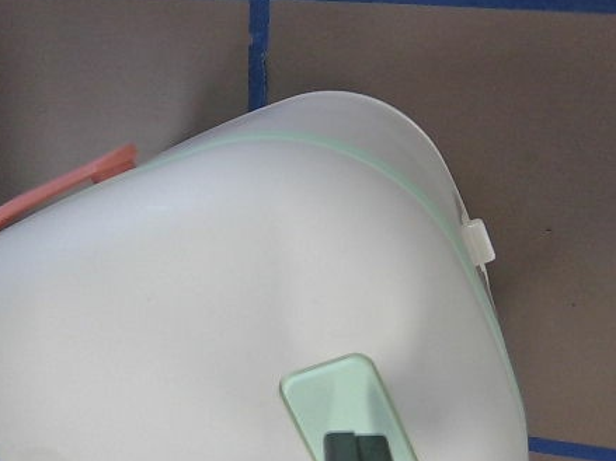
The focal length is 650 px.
Is point (141, 52) less than 72 cm out from the lens?
(A) No (B) Yes
Answer:
(B)
Point (188, 400) vs point (421, 25), which is nearer the lens?
(A) point (188, 400) (B) point (421, 25)
Answer:
(A)
What's the distance to point (229, 379) from the camera position?
(A) 16.8 cm (B) 10.7 cm
Answer:
(A)
Tell me how far into the scene point (608, 362) sits, measured from the camera.
(A) 67.7 cm (B) 34.2 cm
Answer:
(B)
